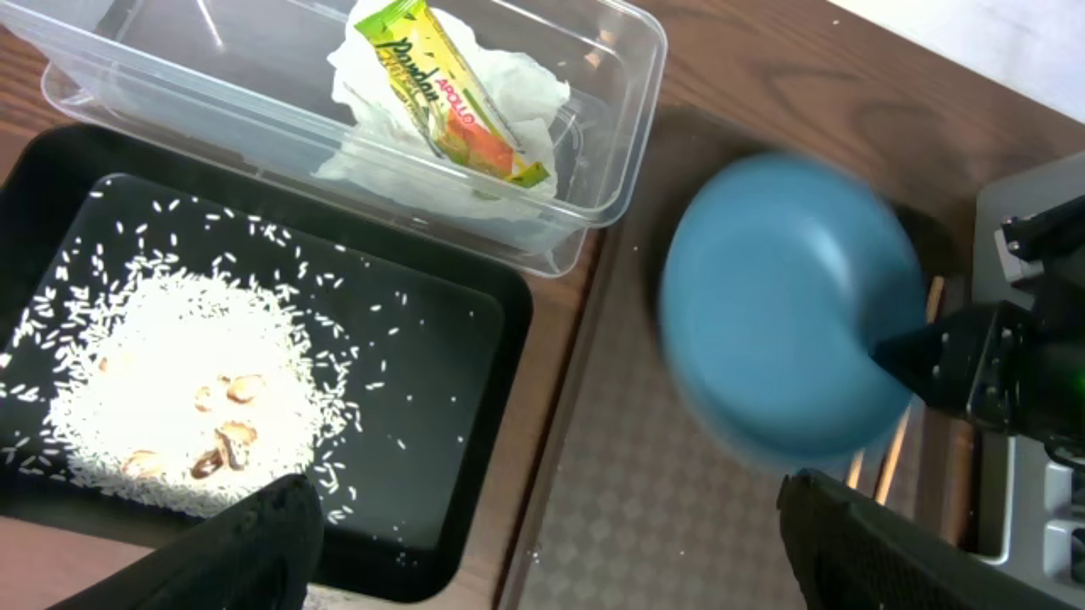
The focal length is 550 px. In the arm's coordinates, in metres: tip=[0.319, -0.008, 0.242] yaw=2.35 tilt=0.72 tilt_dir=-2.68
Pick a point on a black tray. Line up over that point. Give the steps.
Black tray: at (394, 548)
Spot straight below the gripper: (433, 449)
Offset right in the image ~ -0.019 m
Offset up in the image ~ -0.055 m
Image right, in the arm's axes = (cos(yaw), sin(yaw)) = (cos(2.35), sin(2.35)) = (-0.703, 0.711)
Image up, in the arm's axes = (-sin(yaw), cos(yaw)) = (-0.711, -0.703)
Move = offset right * image right + offset up * image up = -0.019 * (-0.703, 0.711) + (-0.055) * (-0.711, -0.703) = (0.052, 0.025) m
Goal = tip + move = (0.319, -0.008) + (0.052, 0.025) = (0.371, 0.017) m
Distance to move = sqrt(0.052**2 + 0.025**2) = 0.058 m
Lined up already (within 0.02 m)? 0.058 >= 0.02, so no
